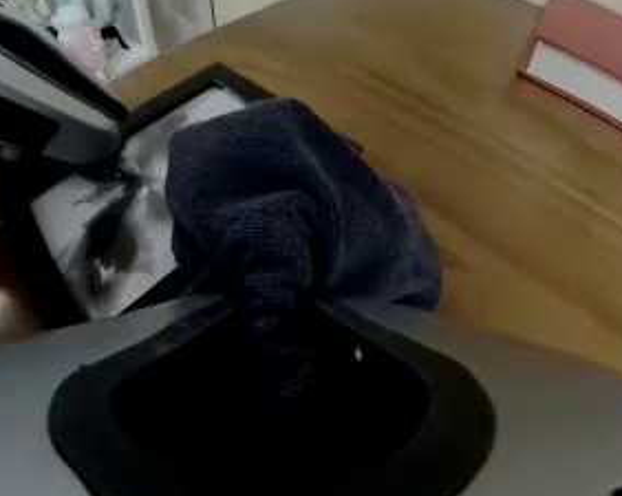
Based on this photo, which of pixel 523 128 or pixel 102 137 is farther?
pixel 523 128

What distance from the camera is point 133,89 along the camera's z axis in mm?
188

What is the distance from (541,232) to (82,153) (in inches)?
8.81

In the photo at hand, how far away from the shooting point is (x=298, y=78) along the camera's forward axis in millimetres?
199

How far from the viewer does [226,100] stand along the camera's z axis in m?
0.17

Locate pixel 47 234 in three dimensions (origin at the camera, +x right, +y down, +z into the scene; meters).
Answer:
(-0.118, 0.002, 0.128)

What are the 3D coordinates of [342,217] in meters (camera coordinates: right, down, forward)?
(0.011, -0.010, 0.115)

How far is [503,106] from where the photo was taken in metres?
0.20

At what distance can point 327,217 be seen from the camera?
11.2cm

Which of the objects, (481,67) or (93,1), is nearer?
(481,67)

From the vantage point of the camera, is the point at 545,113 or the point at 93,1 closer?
the point at 545,113

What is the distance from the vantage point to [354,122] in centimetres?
18.3

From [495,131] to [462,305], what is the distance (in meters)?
0.11

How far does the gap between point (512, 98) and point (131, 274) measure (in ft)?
0.83

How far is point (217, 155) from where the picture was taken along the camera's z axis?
10.6 centimetres

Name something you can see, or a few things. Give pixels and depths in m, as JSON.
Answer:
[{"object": "bunched dark-blue cloth", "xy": [283, 195], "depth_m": 0.108}]

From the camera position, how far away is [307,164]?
109 millimetres

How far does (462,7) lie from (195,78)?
0.913ft
